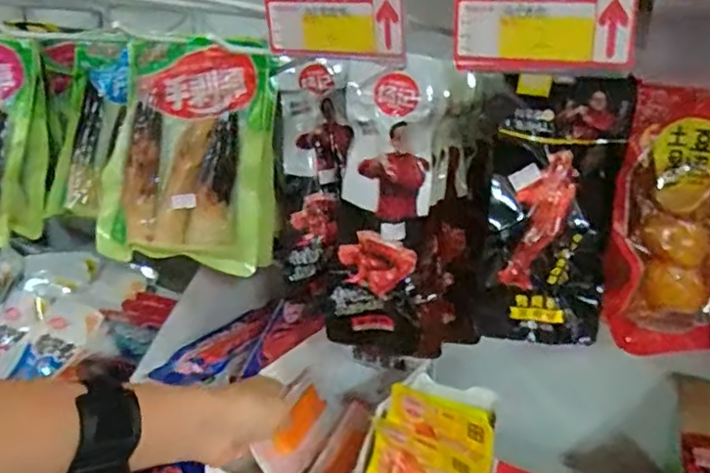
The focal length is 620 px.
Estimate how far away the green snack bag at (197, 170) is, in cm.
55.7
